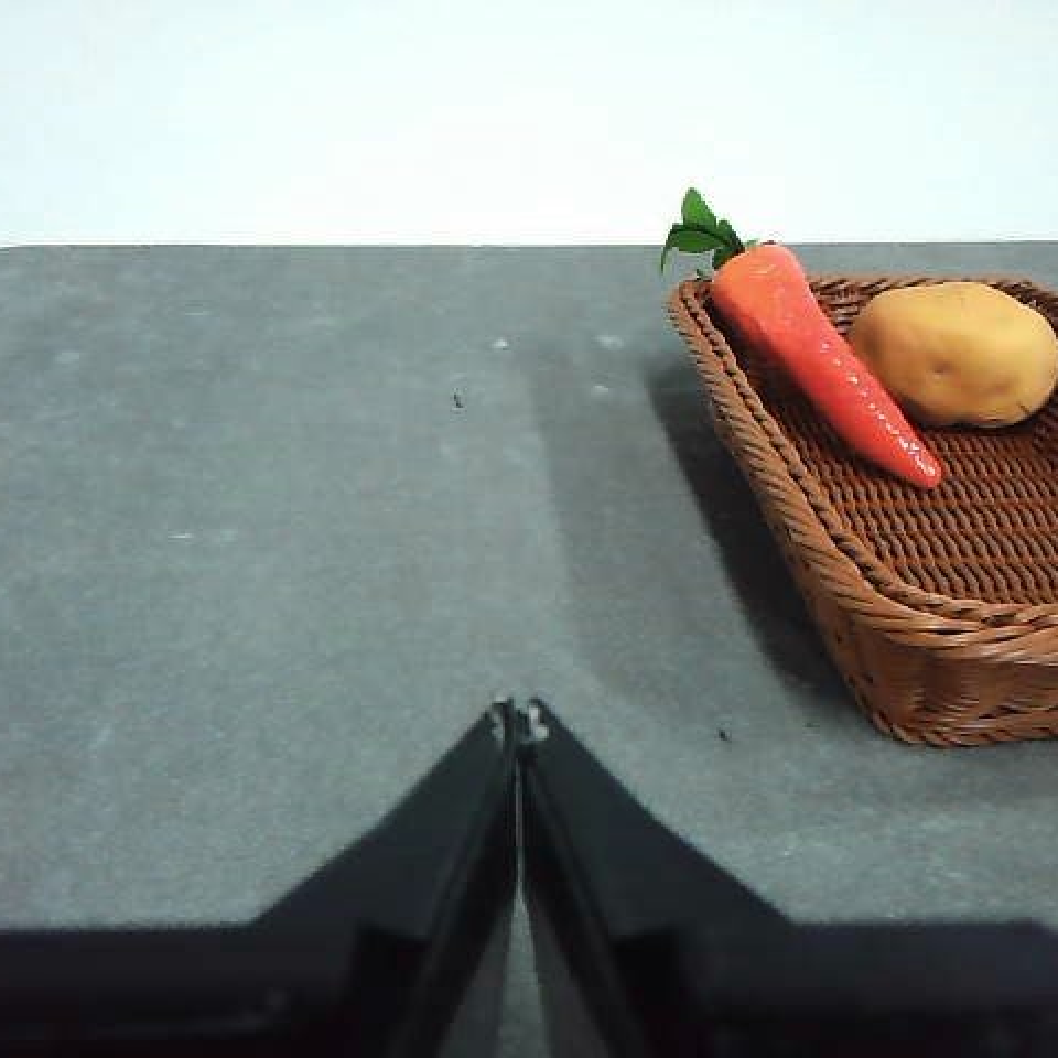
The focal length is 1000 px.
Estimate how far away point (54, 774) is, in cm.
28.5
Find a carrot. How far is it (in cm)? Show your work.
Location: (759, 292)
Edges: (683, 216), (940, 464)
Size in the image = sqrt((940 - 683)**2 + (464 - 216)**2) = 357 px
Actual size ~ 16.6 cm
Distance = focal length * actual size / size in the image = 1000 * 16.6 / 357 = 46.5 cm
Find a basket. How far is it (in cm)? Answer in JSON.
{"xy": [951, 629], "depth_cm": 25.0}
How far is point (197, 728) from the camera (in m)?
0.301
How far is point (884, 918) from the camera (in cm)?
25.3
